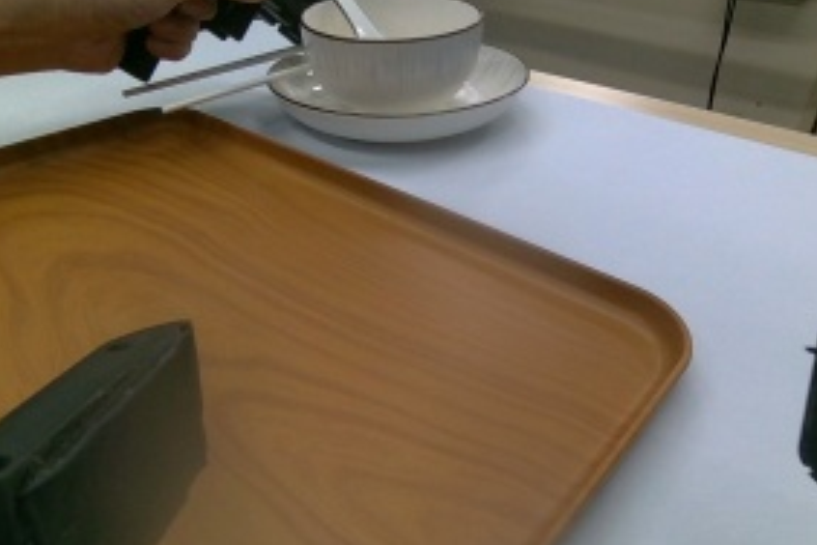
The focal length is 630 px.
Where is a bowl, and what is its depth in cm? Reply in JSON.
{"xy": [401, 71], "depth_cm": 36.4}
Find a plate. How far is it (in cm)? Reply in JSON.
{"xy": [499, 76], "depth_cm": 43.9}
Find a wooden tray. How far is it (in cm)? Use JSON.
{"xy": [438, 372], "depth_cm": 23.2}
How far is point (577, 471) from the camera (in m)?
0.20
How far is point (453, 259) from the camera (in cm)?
29.1
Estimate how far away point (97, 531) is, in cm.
6.5
